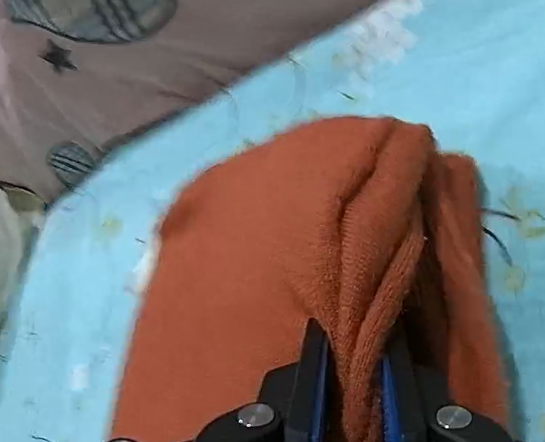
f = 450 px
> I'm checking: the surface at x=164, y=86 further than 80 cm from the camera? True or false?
false
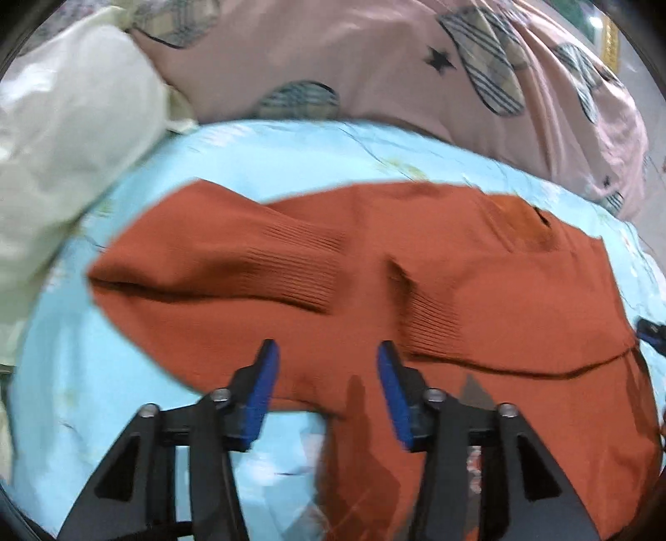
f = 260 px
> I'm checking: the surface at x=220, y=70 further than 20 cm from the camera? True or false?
true
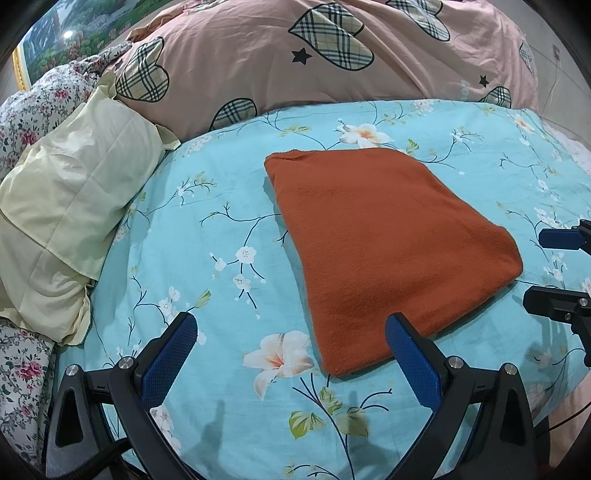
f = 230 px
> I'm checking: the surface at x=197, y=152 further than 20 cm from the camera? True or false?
true
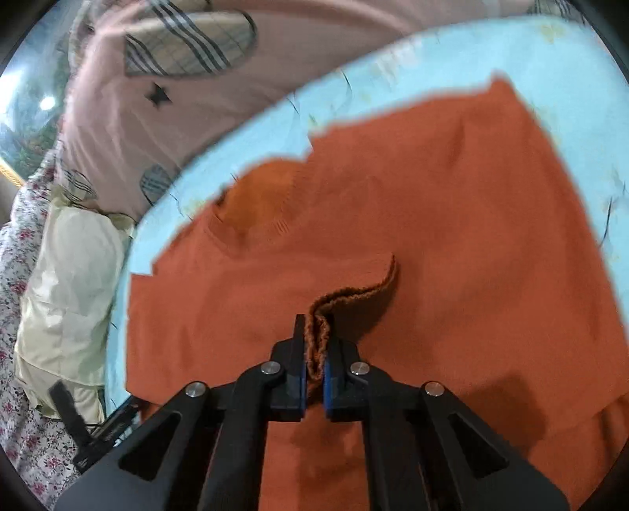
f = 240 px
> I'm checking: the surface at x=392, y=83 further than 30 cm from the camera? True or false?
false
